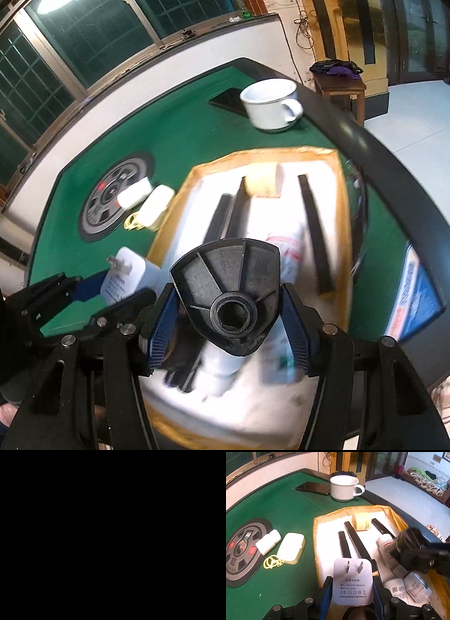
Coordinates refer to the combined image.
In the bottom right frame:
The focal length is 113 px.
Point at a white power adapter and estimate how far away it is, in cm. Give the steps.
Location: (352, 582)
Edges: (333, 581), (372, 582)
Size in pixels = √((372 − 333)² + (582 − 581)²) = 39 px
Physical size ≈ 3.9 cm
Depth = focal length × physical size ÷ size in pixels = 113 × 3.9 ÷ 39 = 11.3 cm
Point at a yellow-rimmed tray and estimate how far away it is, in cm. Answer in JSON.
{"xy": [320, 546], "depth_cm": 22.1}
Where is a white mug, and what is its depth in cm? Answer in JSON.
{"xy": [345, 487], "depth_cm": 29.0}
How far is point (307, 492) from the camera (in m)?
0.36
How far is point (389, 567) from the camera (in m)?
0.20
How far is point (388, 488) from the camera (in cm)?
233.6
